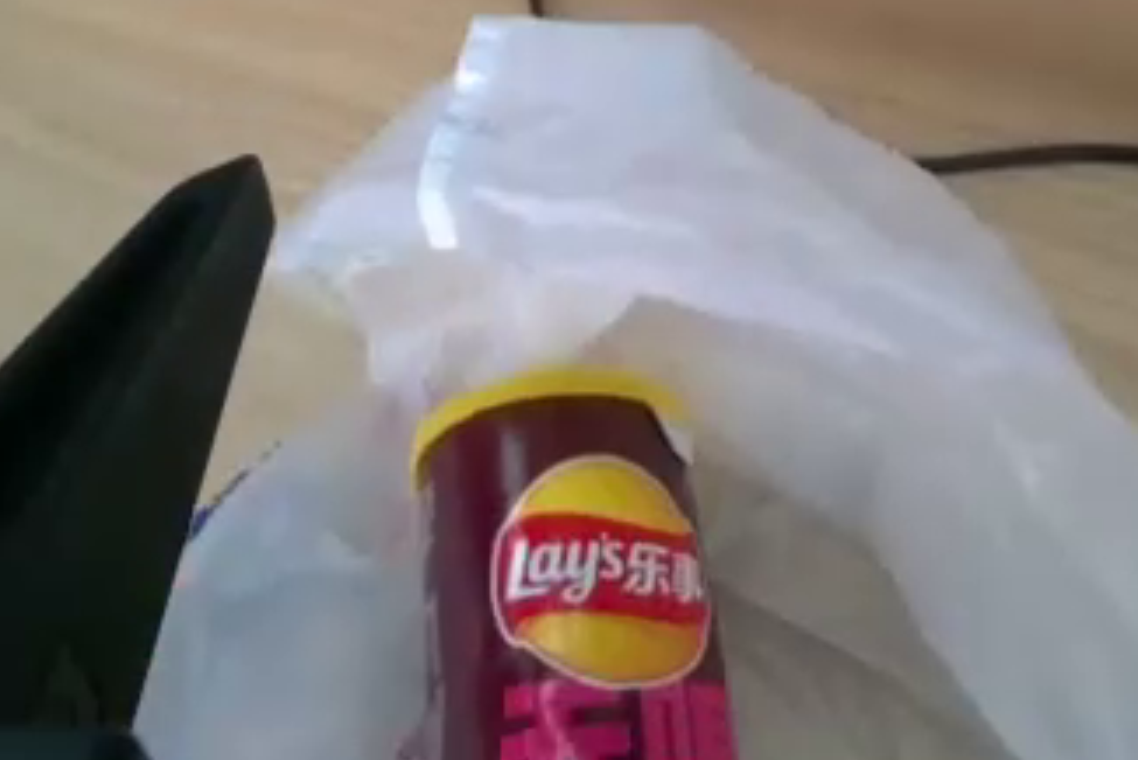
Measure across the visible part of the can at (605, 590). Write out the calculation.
Real size ≈ 5.4 cm
Opposite edges: (430, 598), (706, 587)
Size in the image = √((706 − 430)² + (598 − 587)²) = 276 px
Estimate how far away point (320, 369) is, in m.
0.352
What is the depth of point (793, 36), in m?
0.426
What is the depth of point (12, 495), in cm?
8.0
